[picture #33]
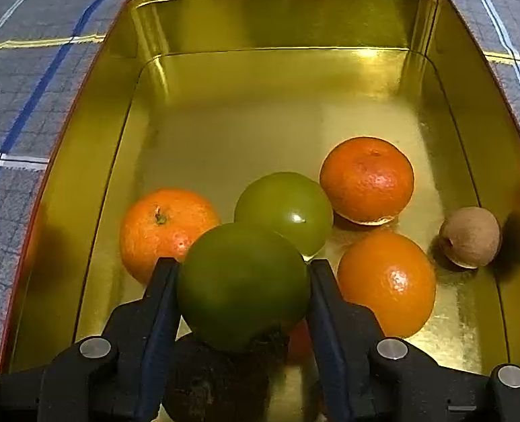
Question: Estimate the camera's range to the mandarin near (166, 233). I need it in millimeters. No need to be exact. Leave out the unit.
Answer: 143

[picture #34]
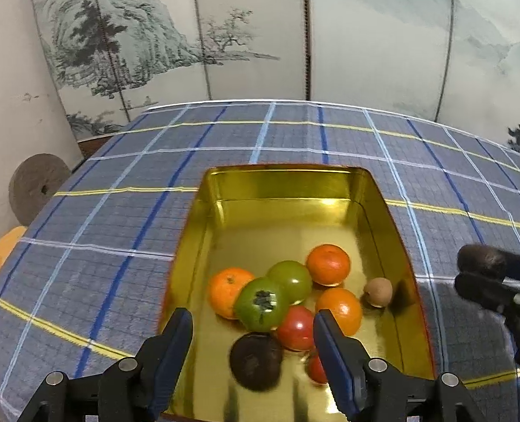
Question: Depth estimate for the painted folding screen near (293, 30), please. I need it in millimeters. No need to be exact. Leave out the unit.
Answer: 734

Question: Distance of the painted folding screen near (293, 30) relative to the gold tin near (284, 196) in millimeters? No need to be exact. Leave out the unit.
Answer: 751

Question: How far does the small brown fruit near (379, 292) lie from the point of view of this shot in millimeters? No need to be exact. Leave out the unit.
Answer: 184

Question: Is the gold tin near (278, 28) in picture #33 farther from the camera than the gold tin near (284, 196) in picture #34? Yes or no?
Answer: No.

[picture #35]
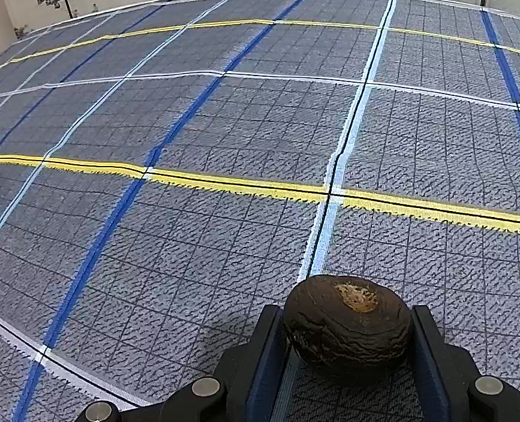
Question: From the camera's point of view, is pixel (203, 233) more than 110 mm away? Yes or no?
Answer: Yes.

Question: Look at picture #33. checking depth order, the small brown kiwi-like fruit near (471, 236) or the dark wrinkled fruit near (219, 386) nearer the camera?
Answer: dark wrinkled fruit

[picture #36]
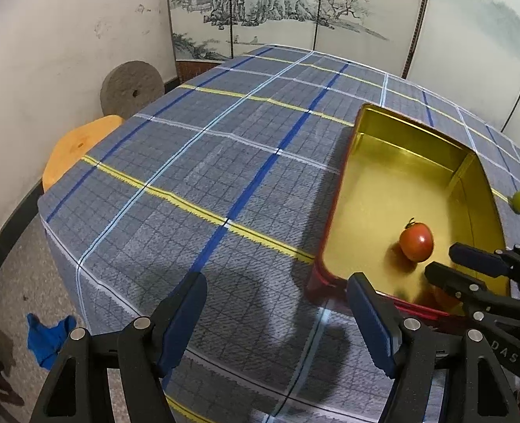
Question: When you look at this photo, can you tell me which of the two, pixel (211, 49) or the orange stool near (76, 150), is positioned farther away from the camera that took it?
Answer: pixel (211, 49)

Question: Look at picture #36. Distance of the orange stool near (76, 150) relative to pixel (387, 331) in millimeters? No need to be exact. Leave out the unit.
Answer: 815

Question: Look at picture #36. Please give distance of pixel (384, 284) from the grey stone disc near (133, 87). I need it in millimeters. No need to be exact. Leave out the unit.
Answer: 1598

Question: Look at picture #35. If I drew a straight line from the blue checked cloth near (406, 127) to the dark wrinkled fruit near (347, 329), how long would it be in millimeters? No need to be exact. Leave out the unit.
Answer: 137

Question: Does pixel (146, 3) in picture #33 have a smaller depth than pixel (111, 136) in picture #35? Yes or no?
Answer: Yes.

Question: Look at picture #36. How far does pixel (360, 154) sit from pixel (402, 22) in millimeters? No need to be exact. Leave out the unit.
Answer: 809

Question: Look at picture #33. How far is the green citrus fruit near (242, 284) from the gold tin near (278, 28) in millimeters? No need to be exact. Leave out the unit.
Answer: 170

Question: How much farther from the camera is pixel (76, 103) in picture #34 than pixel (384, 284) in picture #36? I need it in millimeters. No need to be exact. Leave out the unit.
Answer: 1029

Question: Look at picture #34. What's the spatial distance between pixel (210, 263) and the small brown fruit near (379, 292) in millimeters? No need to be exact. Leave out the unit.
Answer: 153

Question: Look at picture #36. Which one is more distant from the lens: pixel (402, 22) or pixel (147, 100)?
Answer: pixel (147, 100)

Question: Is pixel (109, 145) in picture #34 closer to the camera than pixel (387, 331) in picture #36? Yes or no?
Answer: No.

